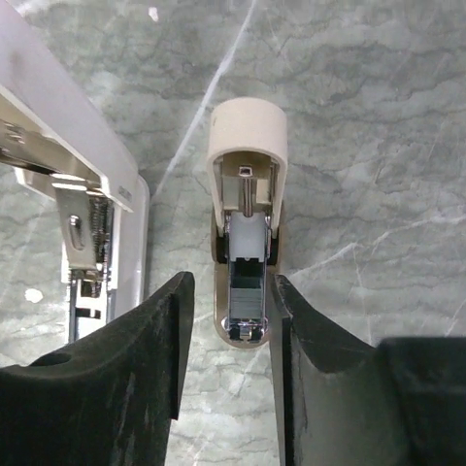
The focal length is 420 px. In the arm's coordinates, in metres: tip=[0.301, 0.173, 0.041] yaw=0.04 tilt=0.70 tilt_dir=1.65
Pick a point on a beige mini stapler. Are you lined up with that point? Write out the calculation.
Beige mini stapler: pixel (248, 242)
Spot straight below the gripper: (233, 271)
Error right in the picture ≈ 0.006 m
Error up in the picture ≈ 0.013 m
Picture right, in the arm's axes = (cos(yaw), sin(yaw)) = (cos(0.04), sin(0.04)) = (0.999, 0.040)
Picture up, in the arm's axes = (-sin(yaw), cos(yaw)) = (-0.040, 0.999)
Move = error right * picture right + error up * picture up = 0.006 * (0.999, 0.040) + 0.013 * (-0.040, 0.999) = (0.005, 0.013) m
New position = tip + move = (0.301, 0.173) + (0.005, 0.013) = (0.306, 0.186) m
Length of the move = sqrt(0.005^2 + 0.013^2) = 0.014 m
Lined up (within 0.02 m)? 0.014 < 0.02, so yes
